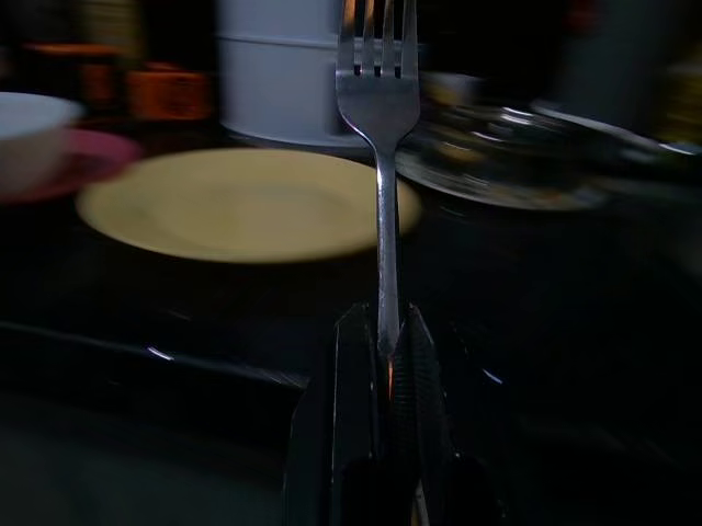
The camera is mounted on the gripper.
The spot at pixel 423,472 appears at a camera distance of 0.066 meters.
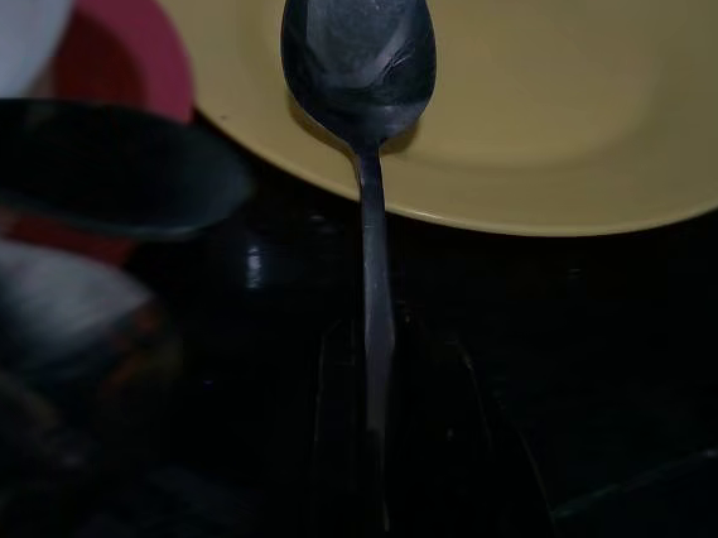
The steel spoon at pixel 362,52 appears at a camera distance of 0.133 meters.
